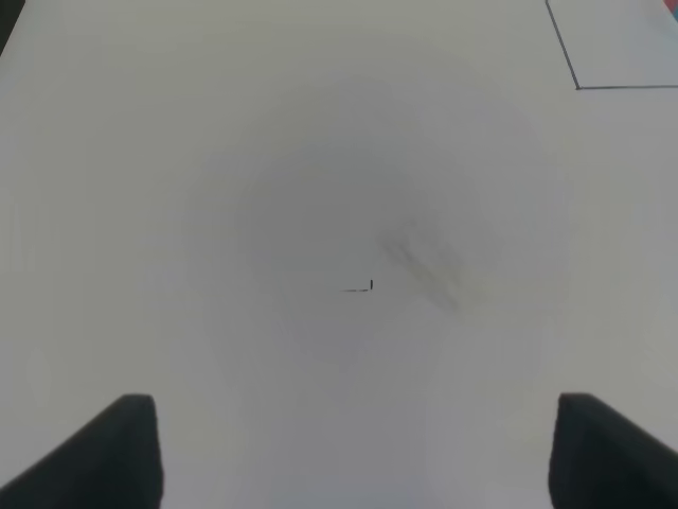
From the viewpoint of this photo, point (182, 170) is 44.6cm away.
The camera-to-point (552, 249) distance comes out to 40.2cm.
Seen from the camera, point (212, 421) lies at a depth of 34.4cm.
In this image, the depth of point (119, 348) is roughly 37.0cm.
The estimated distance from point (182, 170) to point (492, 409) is 25.6cm.
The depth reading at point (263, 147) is 45.6cm.
